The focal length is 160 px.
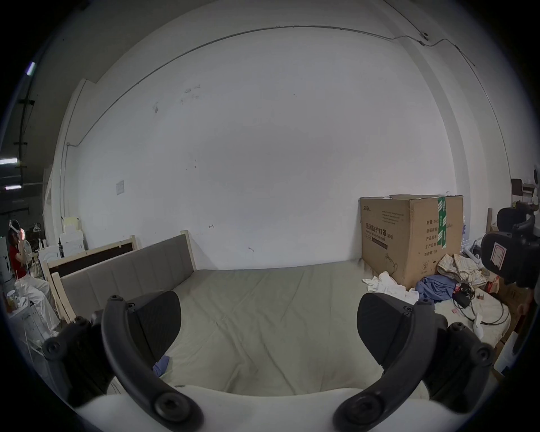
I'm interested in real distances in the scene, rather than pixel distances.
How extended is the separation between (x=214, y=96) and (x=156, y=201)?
120.2 cm

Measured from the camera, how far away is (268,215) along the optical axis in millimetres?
1257

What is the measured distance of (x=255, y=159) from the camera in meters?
1.223

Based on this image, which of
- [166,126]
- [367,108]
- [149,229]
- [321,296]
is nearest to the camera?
[321,296]

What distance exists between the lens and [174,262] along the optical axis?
1.091 m

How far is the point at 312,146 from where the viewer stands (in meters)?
1.151

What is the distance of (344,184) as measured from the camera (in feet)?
3.777

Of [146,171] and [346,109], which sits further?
[146,171]

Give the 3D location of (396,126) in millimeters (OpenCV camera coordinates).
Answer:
(1146, -818, 1002)

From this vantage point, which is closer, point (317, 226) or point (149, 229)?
point (317, 226)

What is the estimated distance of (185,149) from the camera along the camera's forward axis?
1.289 meters

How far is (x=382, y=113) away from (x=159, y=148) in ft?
7.278

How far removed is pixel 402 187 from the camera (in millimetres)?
1070

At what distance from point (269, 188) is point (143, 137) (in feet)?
5.448

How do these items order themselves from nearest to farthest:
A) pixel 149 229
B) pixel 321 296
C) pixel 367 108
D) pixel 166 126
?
pixel 321 296 < pixel 367 108 < pixel 166 126 < pixel 149 229

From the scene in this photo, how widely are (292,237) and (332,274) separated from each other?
42.0 cm

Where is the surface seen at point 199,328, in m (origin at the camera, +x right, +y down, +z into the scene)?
(-0.331, 0.526, 0.580)

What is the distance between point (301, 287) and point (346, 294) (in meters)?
0.270

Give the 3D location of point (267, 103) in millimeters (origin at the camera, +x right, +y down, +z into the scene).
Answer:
(-23, -969, 1154)

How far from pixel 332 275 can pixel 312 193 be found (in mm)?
622

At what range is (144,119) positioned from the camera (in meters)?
1.315

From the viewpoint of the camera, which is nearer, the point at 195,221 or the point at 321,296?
the point at 321,296

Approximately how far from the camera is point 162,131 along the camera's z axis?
1301 millimetres
